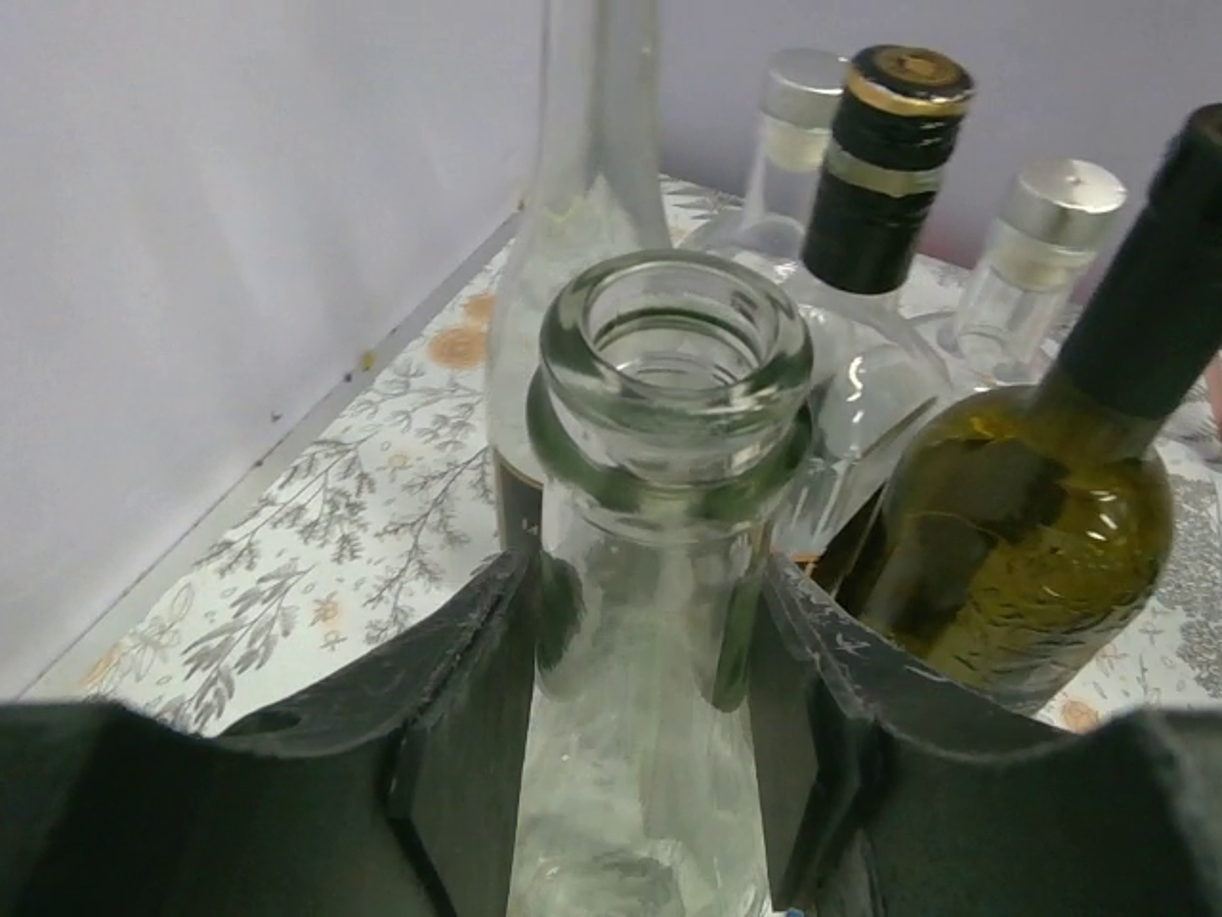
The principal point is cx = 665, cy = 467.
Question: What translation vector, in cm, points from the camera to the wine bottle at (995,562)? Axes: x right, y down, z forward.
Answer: [8.3, 2.4, 20.5]

